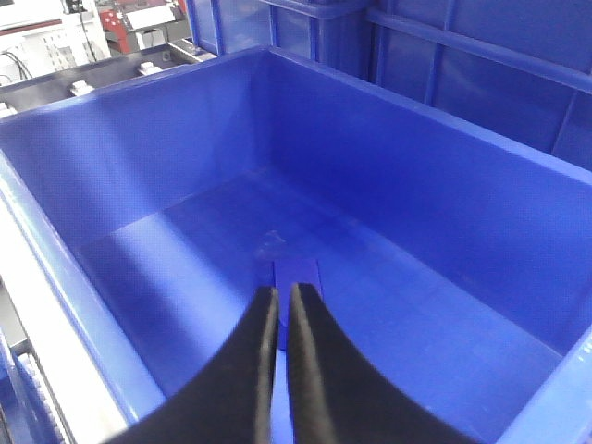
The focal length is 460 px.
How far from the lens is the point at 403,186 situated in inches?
18.77

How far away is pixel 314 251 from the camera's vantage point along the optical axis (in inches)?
20.48

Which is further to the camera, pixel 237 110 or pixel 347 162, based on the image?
pixel 237 110

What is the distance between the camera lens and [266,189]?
0.617 meters

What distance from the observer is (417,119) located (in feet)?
1.411

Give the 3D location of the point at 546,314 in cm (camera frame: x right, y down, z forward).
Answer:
(23.0, 9.7, 40.4)

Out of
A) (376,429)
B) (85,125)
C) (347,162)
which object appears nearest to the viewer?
(376,429)

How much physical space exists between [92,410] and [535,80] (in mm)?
564

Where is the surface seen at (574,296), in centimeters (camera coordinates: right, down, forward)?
(23.9, 7.7, 37.7)

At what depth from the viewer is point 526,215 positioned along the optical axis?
38.4cm

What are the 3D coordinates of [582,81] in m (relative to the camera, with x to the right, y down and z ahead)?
(0.315, -0.128, 0.484)

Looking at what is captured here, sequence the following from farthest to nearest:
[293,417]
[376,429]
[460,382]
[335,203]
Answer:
1. [335,203]
2. [460,382]
3. [293,417]
4. [376,429]

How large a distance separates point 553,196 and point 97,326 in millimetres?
338

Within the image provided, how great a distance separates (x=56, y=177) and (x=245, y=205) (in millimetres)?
220

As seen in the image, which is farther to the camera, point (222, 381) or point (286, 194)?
point (286, 194)

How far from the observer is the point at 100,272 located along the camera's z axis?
50.5cm

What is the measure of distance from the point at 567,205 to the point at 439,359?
167 millimetres

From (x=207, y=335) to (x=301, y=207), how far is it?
21.3 centimetres

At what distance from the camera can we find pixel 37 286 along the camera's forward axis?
18.29 inches

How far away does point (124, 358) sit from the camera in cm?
22.7

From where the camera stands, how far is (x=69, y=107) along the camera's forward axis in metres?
0.456

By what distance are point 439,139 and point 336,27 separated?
1.137 ft
